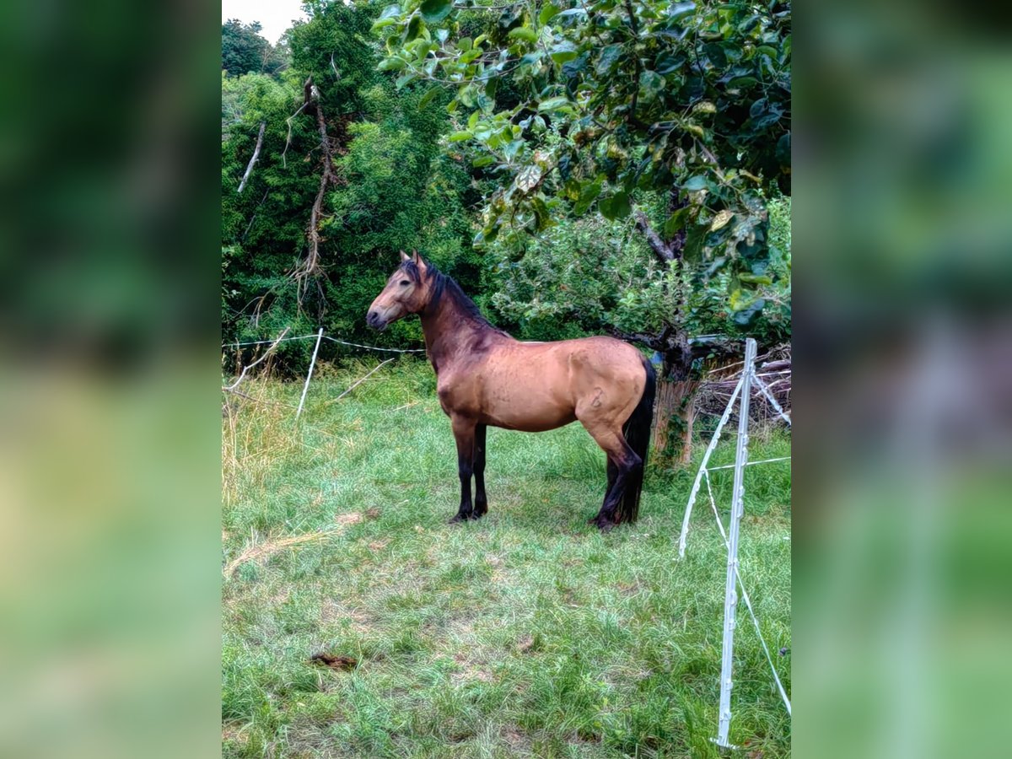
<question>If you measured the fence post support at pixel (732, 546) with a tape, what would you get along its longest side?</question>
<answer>1.297 meters</answer>
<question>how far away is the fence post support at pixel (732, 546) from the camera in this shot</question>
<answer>3.095 meters</answer>
